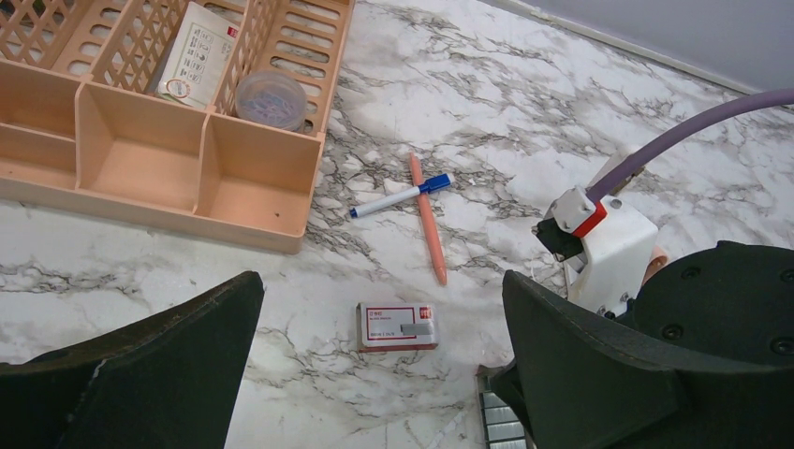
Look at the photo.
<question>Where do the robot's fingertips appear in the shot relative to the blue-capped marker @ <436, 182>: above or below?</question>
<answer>below</answer>
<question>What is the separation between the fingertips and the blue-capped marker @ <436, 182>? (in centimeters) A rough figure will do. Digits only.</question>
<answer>26</answer>
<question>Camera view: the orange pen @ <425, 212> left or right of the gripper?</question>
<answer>right</answer>
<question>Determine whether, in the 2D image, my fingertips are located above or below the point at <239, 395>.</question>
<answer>above</answer>
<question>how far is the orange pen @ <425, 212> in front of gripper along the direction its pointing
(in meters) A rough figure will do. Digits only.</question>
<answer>0.19</answer>
